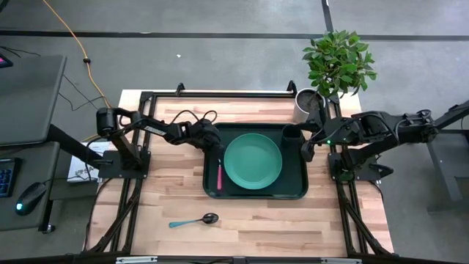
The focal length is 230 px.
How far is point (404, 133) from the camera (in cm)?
76.1
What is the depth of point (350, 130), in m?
0.565
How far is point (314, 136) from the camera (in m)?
0.697
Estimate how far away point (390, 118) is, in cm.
61.7
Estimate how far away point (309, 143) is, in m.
0.670
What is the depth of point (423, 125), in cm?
64.1
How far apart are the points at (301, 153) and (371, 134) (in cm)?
18.4
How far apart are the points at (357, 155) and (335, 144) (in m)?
0.285
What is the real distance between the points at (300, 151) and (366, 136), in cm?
17.3
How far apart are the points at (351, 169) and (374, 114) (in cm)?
36.6
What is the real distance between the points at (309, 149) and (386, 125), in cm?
20.0
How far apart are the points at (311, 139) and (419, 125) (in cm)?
28.5
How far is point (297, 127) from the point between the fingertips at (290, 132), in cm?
3.0
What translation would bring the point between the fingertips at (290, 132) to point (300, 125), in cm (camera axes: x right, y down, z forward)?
3.1, -2.2, -0.4
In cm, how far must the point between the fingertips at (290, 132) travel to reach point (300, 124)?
4.2
